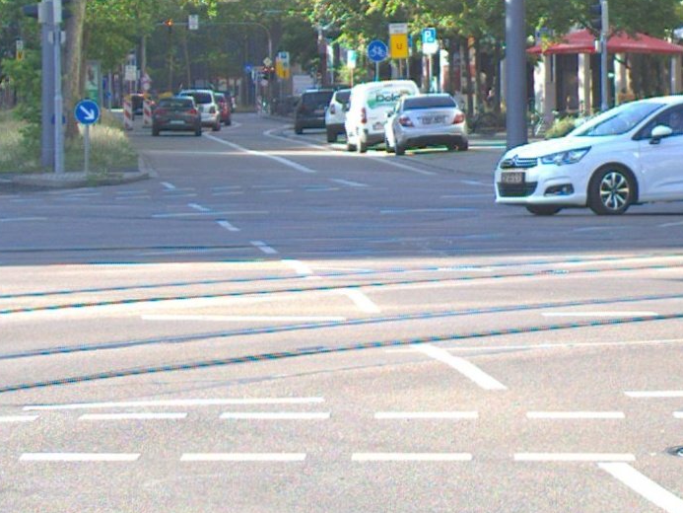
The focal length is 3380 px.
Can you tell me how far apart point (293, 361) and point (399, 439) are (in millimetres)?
4819

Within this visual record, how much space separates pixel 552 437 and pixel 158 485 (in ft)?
8.34

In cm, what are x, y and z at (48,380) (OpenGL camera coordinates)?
(-161, -68, -1868)

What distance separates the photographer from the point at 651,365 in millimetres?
18753

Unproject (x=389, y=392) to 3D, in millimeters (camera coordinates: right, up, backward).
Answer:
(251, -697, -17486)

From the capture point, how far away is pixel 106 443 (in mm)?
14959

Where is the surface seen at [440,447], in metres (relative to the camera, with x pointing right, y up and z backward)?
(0.43, -0.83, -14.94)

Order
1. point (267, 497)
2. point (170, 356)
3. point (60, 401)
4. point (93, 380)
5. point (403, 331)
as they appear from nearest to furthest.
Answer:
1. point (267, 497)
2. point (60, 401)
3. point (93, 380)
4. point (170, 356)
5. point (403, 331)

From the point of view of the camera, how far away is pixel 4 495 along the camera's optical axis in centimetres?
1300

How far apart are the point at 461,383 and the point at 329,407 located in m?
1.44

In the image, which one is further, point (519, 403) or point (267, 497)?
point (519, 403)

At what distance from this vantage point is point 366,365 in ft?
63.2

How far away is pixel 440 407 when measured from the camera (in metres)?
16.6

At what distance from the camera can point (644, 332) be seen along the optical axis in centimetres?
2138

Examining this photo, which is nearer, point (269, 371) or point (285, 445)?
point (285, 445)

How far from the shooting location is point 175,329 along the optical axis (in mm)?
22380

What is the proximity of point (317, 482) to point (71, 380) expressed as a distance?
5410 mm

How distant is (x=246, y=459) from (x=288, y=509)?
1.67m

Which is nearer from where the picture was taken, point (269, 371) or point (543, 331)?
point (269, 371)

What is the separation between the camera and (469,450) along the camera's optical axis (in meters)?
14.7

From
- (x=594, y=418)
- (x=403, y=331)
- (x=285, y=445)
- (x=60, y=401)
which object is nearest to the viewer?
(x=285, y=445)

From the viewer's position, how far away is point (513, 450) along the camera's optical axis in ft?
48.1

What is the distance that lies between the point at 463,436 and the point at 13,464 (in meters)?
2.26
